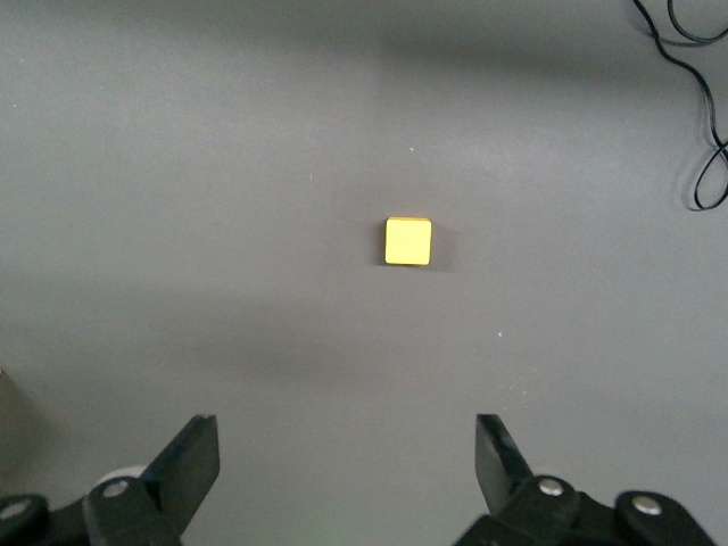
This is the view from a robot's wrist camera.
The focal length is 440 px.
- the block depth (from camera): 19.7 inches
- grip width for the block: 2.1 inches
